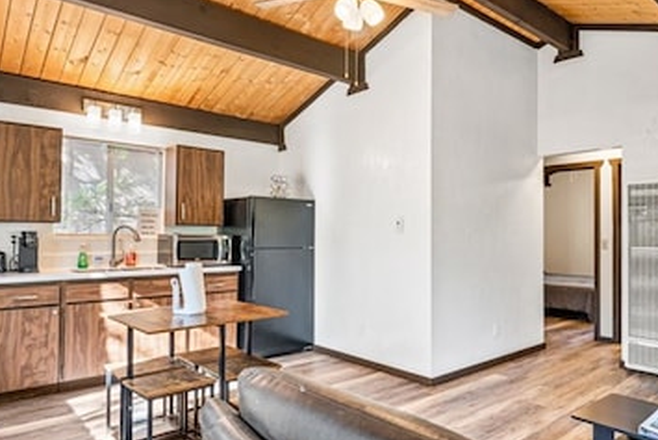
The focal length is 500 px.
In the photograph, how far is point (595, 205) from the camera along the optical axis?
5.92 meters

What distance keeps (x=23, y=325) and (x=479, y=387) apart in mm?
3697

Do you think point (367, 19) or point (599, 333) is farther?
point (599, 333)

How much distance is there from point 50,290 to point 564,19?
521cm

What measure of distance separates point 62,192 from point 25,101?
0.83 m

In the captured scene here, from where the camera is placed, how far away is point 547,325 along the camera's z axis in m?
6.57

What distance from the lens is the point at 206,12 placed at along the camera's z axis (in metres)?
4.24

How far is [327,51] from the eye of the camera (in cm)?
500

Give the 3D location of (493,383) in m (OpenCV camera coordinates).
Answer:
(1.49, 1.46, 4.18)

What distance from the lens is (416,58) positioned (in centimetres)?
450

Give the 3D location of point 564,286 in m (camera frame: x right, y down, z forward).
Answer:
(3.47, 0.98, 6.76)

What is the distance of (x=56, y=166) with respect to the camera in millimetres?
4903

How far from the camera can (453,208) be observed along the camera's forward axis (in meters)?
4.44

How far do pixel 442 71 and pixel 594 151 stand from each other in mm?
1841

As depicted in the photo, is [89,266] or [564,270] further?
[564,270]

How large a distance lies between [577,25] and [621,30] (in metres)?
0.44

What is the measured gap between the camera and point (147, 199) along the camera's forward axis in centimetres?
572

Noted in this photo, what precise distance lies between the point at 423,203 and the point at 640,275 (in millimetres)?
2277

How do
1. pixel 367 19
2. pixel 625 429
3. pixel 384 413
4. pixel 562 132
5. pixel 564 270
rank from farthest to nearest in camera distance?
pixel 564 270 → pixel 562 132 → pixel 367 19 → pixel 625 429 → pixel 384 413

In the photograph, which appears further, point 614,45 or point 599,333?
point 599,333

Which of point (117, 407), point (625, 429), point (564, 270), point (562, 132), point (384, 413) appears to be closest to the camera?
point (384, 413)

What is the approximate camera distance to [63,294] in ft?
14.8

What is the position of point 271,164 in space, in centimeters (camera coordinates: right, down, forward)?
(-63, -67, 639)
